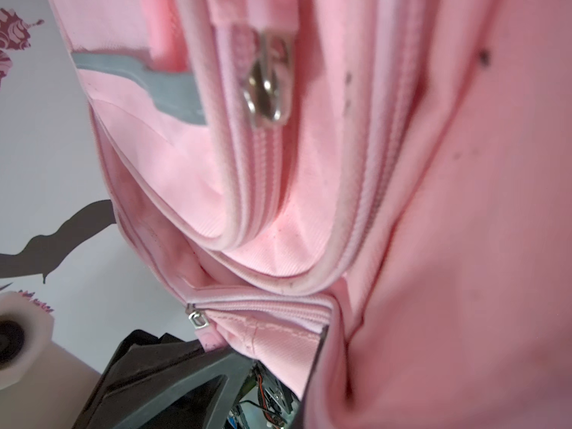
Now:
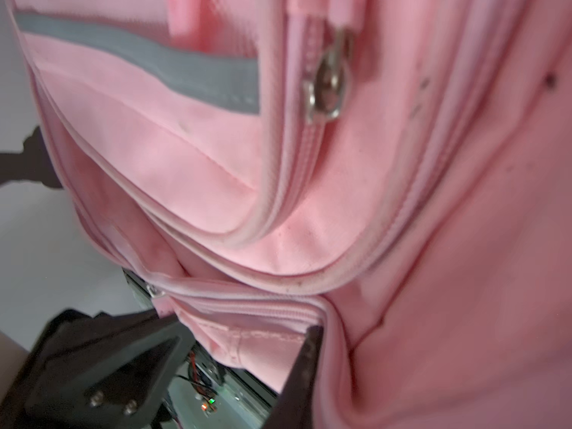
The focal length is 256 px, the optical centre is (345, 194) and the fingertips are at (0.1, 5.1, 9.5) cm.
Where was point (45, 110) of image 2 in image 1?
[99, 134]
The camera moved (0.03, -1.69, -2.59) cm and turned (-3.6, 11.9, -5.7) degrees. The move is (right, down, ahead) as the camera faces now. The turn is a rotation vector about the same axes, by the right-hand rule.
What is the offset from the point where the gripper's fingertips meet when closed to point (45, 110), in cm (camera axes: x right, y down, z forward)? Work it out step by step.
Match in image 1: (99, 134)
Lens distortion: small
Corrected for the turn = (99, 134) rotated by (3.6, -11.9, 5.7) degrees = (-28, 62)
Disparity in x = -28 − 45 = -73 px
Pixels from centre = -28 − 345 = -373 px
Depth = (focal length × move right − pixels from centre × move ahead) / disparity = (256 × 0.03 − (-373) × (-2.59)) / (-73) = (7.68 − 966.07) / (-73) = -958.39 / (-73) = 13.1 cm
Right of the camera ≈ -15.4 cm
Down from the camera ≈ -4.0 cm
From the fingertips = (right, down, depth) − fingertips = (-15.4, -4.0, 13.1) − (0.1, 5.1, 9.5) = (-15.5, -9.1, 3.6) cm
Between the fingers? no
